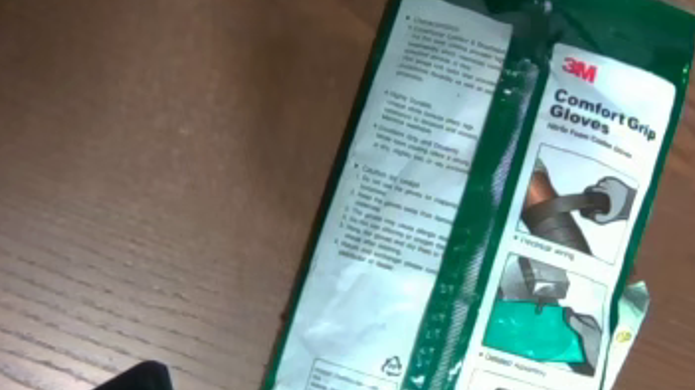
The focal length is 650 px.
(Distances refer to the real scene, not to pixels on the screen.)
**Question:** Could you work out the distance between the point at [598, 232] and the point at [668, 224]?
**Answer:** Roughly 7.7 centimeters.

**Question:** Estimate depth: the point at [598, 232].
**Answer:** I'd estimate 25.9 centimeters.

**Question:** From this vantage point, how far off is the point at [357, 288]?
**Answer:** It's roughly 26.3 centimeters from the lens.

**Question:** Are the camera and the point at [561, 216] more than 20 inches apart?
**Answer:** no

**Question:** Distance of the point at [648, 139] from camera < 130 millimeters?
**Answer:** no

